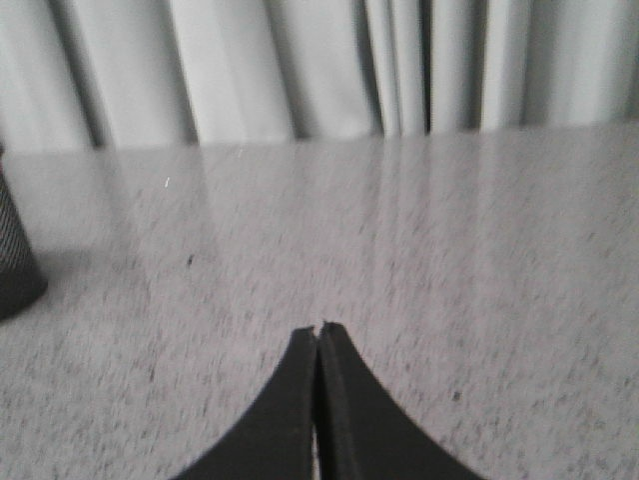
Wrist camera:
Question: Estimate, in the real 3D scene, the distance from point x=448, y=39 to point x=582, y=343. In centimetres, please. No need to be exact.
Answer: The distance is about 43 centimetres.

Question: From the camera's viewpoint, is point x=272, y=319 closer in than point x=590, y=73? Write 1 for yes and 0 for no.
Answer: 1

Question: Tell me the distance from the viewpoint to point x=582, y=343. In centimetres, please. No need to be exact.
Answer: 24 centimetres, roughly.

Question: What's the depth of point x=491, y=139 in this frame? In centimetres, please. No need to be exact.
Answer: The depth is 55 centimetres.

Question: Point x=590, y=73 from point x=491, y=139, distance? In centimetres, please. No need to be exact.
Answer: ~14 centimetres

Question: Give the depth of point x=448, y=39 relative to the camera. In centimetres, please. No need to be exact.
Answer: It's about 57 centimetres away.

